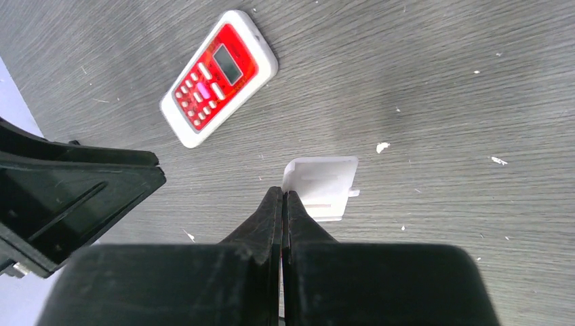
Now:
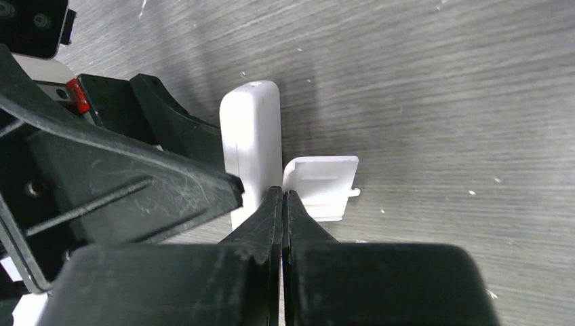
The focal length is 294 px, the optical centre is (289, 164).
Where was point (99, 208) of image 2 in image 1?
moved
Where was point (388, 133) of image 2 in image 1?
[395, 34]
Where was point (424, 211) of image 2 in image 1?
[435, 100]
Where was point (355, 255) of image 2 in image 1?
on the gripper
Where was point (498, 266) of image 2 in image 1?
[506, 134]
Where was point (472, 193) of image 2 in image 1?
[476, 72]
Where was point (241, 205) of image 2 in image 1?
moved
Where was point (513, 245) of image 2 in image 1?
[517, 112]
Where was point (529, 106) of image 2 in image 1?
out of view
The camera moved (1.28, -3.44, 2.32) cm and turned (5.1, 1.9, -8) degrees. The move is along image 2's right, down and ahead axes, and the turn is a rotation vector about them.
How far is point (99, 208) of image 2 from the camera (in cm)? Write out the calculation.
In image 1: it moved, so can't triangulate
Depth by eye ≈ 11.6 cm
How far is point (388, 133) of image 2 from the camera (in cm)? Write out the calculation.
In image 1: (395, 34)
Lens distortion: small
Without the rotation = (395, 34) rotated by (-5.1, -1.9, 8) degrees = (395, 80)
Disparity in y = 80 − 133 = -53 px
Pixels from centre = 80 − 164 = -84 px
Depth = (focal length × move down − pixels from centre × move ahead) ÷ disparity = (294 × (-3.44) − (-84) × 2.32) ÷ (-53) = (-1011.36 − (-194.88)) ÷ (-53) = -816.48 ÷ (-53) = 15.4 cm
